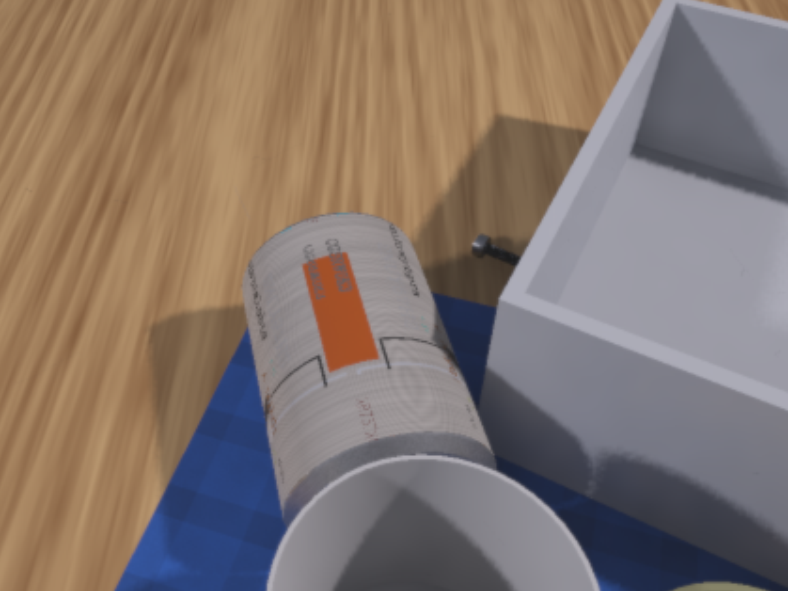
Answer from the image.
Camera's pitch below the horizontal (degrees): 49°
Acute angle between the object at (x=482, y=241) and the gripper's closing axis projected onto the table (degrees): 34°
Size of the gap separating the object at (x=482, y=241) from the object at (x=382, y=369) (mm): 54 mm
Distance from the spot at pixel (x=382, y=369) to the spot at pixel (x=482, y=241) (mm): 146 mm
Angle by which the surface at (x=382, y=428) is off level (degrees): 5°
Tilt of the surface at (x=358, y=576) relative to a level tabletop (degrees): 89°
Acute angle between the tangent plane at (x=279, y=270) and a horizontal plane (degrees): 38°
